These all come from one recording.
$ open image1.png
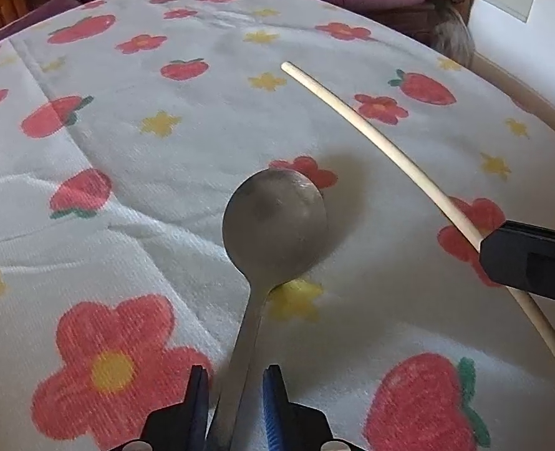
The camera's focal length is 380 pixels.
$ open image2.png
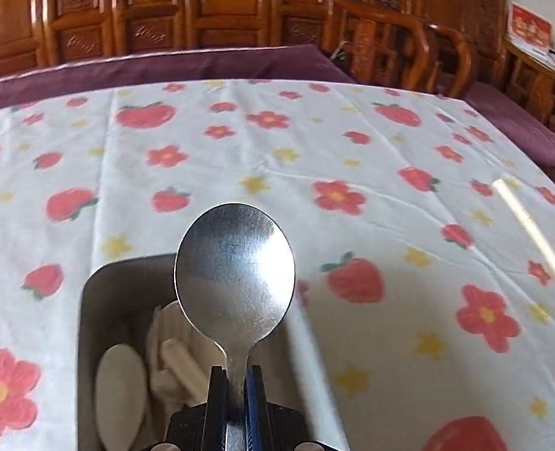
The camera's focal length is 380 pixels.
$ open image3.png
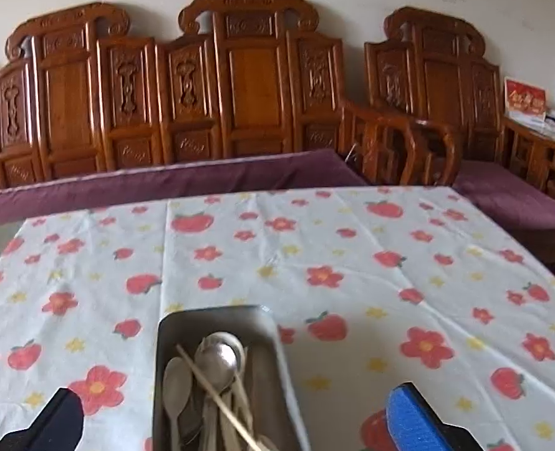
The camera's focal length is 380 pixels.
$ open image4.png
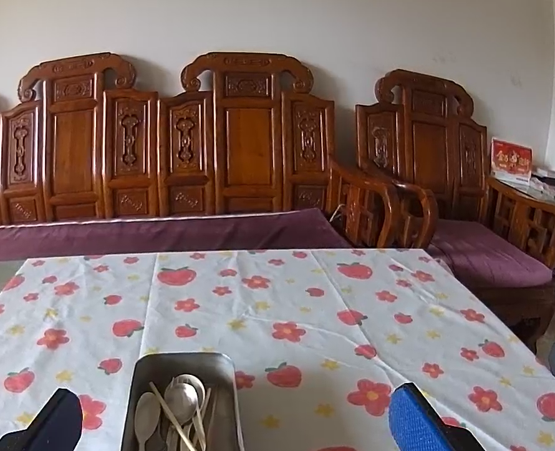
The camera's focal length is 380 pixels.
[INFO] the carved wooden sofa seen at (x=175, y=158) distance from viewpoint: 145.1 centimetres
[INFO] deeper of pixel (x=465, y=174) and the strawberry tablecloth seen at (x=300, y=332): pixel (x=465, y=174)
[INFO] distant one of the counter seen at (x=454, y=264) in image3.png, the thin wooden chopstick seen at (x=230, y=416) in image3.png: the counter
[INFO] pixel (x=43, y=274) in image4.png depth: 72.4 centimetres
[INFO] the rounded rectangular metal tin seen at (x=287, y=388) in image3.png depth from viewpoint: 31.9 centimetres
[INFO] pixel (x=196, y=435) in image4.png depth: 36.9 centimetres
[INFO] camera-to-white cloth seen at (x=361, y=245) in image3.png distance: 63.7 centimetres
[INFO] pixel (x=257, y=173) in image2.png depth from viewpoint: 39.6 centimetres
